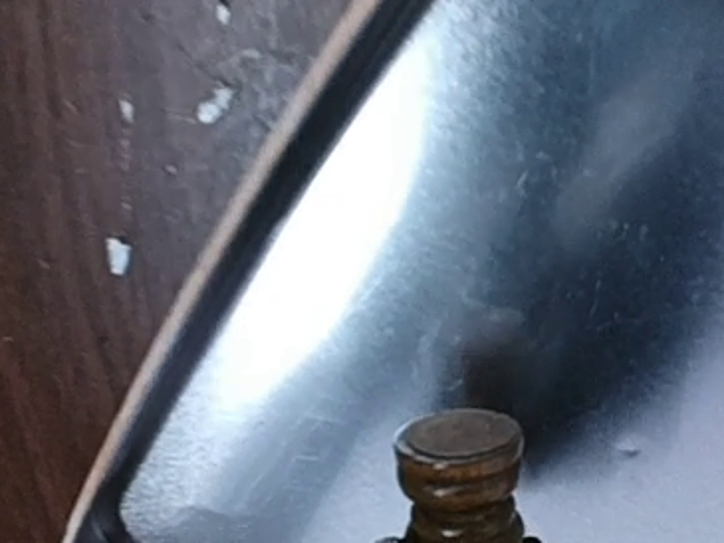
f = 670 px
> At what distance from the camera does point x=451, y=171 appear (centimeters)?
Around 9.3 cm.
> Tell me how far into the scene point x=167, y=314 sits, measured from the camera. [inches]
Depth: 4.5 in.
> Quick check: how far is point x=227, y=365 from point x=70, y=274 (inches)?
Close to 1.3 in.
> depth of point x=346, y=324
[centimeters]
About 10.4 cm.
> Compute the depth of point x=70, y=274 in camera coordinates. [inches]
About 4.6 in.
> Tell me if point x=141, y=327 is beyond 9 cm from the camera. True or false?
true
